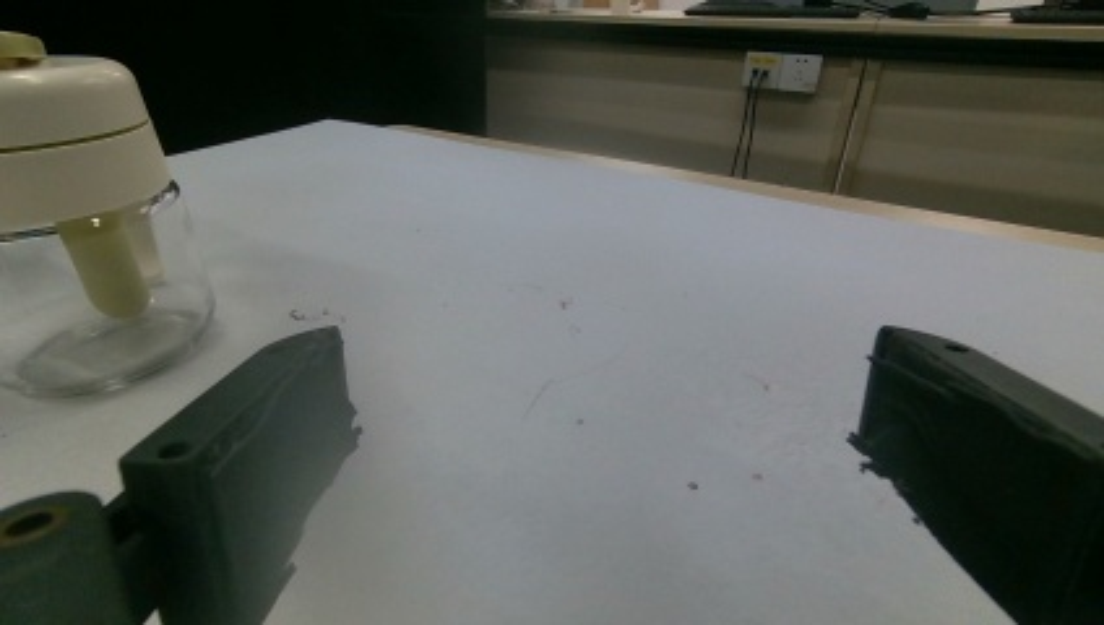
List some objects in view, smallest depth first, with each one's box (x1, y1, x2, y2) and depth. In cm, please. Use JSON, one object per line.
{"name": "white power outlet", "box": [776, 55, 823, 94], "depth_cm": 132.0}
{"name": "white power outlet", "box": [742, 52, 784, 89], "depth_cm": 134.3}

